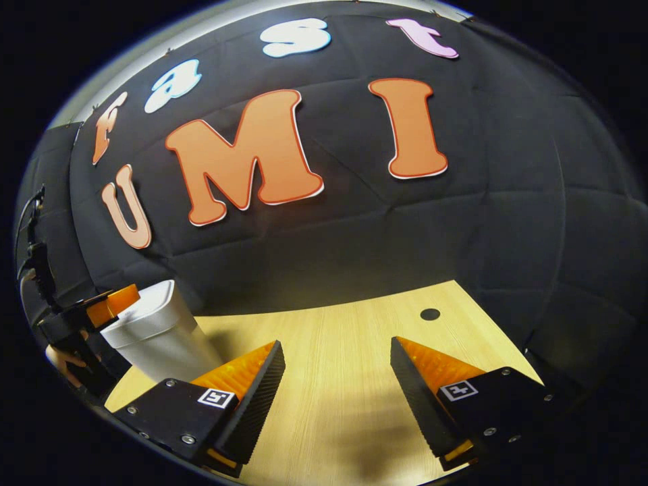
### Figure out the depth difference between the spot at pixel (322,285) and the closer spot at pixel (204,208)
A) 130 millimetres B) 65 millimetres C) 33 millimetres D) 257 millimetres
A) 130 millimetres

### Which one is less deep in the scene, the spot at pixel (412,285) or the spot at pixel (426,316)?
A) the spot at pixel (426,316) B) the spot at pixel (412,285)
A) the spot at pixel (426,316)

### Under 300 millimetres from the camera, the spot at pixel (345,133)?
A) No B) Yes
A) No

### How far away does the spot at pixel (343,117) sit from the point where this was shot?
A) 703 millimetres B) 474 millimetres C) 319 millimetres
B) 474 millimetres

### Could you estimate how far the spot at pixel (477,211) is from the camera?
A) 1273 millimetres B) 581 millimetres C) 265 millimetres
B) 581 millimetres

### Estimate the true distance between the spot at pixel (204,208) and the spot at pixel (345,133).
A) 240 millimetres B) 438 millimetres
B) 438 millimetres

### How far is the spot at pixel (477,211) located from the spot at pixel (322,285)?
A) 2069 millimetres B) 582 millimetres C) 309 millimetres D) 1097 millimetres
B) 582 millimetres

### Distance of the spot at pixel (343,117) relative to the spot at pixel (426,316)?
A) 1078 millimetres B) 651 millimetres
B) 651 millimetres

